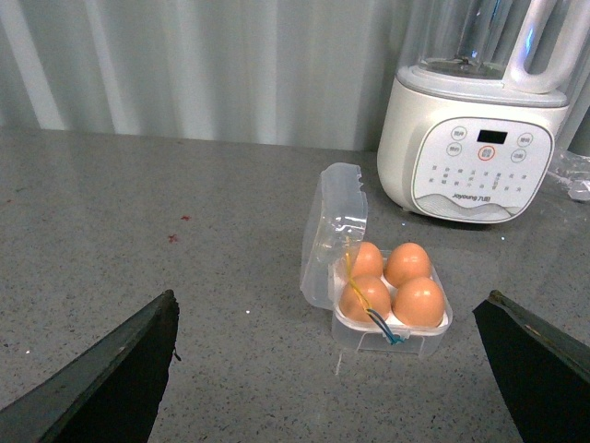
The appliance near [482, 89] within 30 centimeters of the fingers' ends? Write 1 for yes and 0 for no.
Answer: 0
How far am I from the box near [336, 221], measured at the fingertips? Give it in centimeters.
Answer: 15.2
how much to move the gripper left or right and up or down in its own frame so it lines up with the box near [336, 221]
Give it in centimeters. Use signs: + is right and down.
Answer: [2.0, 5.3]
